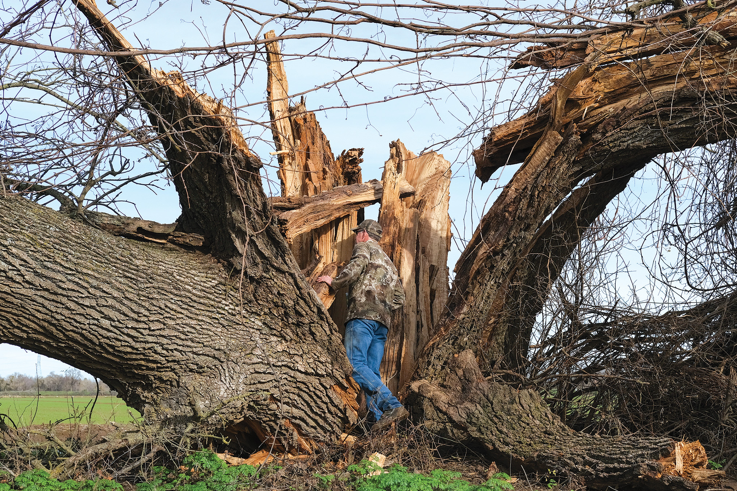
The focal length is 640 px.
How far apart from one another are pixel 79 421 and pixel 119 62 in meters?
3.56

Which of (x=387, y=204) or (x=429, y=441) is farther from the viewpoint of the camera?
(x=387, y=204)

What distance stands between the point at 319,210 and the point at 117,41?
123 inches

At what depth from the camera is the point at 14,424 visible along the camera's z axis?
587 centimetres

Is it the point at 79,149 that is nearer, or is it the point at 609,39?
the point at 79,149

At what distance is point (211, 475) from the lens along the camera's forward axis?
5.65 metres

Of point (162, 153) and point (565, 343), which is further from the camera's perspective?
point (565, 343)

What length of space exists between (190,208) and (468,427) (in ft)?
11.5

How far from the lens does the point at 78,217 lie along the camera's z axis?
228 inches

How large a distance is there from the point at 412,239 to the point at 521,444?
10.6ft

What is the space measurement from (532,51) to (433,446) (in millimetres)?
3988

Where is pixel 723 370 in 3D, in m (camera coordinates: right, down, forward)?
(3.88, 1.37, 6.95)

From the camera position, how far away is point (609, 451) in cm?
560

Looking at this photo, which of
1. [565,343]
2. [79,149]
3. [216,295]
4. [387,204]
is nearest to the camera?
[79,149]

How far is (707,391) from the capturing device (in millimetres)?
6660

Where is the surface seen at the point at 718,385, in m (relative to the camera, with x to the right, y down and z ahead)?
(3.66, 1.46, 6.66)

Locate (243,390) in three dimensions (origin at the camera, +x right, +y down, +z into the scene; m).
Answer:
(-1.14, 1.32, 5.94)

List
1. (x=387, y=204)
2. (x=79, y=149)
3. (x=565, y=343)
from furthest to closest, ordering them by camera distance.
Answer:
1. (x=387, y=204)
2. (x=565, y=343)
3. (x=79, y=149)

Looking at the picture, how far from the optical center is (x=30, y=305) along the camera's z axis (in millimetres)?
4995

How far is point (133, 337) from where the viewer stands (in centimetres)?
545

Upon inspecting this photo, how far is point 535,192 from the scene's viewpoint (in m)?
6.72

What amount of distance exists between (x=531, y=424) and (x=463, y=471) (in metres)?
0.81

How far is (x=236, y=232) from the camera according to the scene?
6048 millimetres
